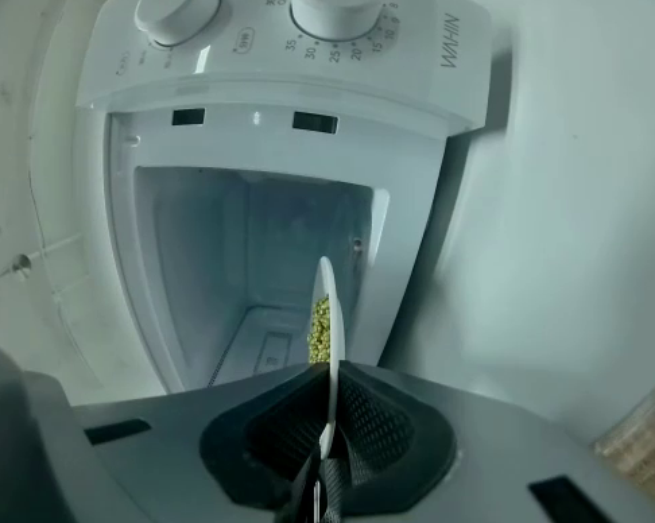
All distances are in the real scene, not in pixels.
What's the distance between the spot at column 217, row 236 and the spot at column 375, row 272? Use a full sentence.
The distance from the spot at column 217, row 236 to the spot at column 375, row 272 is 25.2 centimetres.
What's the distance between the spot at column 431, row 310 and the spot at column 310, row 157? Use a full sentence.
The distance from the spot at column 431, row 310 to the spot at column 310, row 157 is 13.2 centimetres.
What's the distance between the spot at column 441, row 357 and the spot at column 351, row 162? Use a full sentence.
The distance from the spot at column 441, row 357 to the spot at column 351, row 162 is 13.6 centimetres.
whether the spot at column 375, row 272 is farther from the viewer than the spot at column 310, row 157
Yes or no?
Yes
